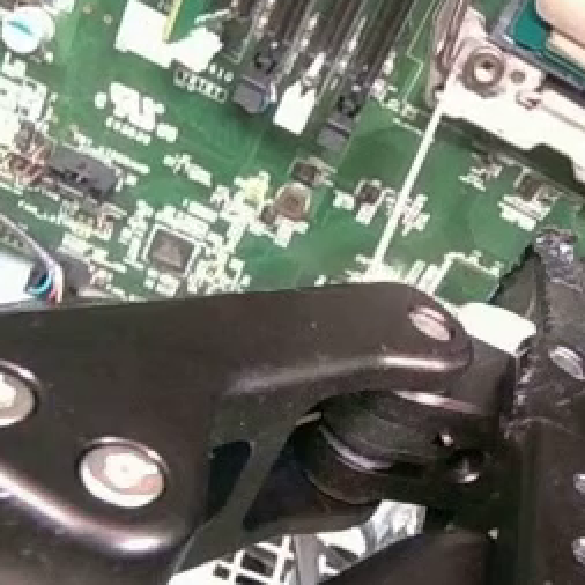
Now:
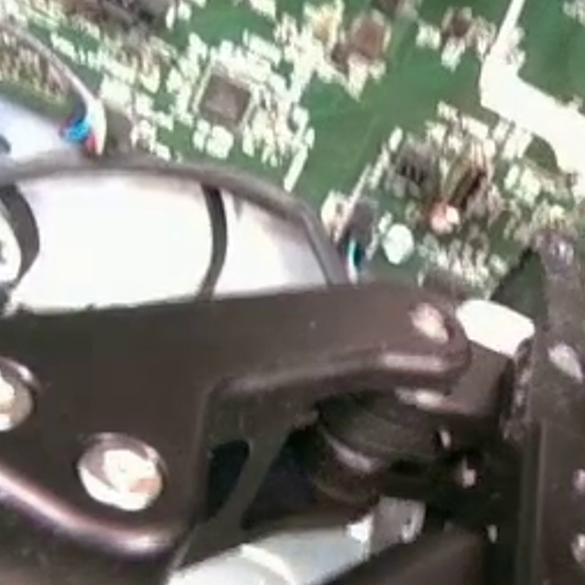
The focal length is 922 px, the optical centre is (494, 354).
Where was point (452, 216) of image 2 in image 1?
hidden
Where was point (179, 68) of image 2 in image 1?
[129, 226]
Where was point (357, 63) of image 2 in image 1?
[283, 223]
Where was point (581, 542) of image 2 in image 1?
on the gripper
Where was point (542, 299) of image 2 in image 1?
on the gripper
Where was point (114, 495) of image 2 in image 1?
on the gripper
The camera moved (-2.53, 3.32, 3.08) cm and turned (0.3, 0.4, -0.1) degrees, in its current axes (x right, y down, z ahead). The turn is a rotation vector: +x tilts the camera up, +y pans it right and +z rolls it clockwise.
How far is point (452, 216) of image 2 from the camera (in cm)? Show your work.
In image 1: hidden, so can't triangulate
Depth ≈ 21.7 cm
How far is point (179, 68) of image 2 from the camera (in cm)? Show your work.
In image 1: (129, 226)
Lens distortion: small
Without the rotation = (129, 226) rotated by (-0.3, -0.4, 0.1) degrees = (122, 230)
Shift in y = 230 − 68 = 162 px
Pixels from centre = 230 − 354 = -124 px
Depth = (focal length × move down − pixels from centre × move ahead) ÷ shift = (922 × 3.32 − (-124) × 3.08) ÷ 162 = (3061.04 − (-381.92)) ÷ 162 = 3442.96 ÷ 162 = 21.3 cm
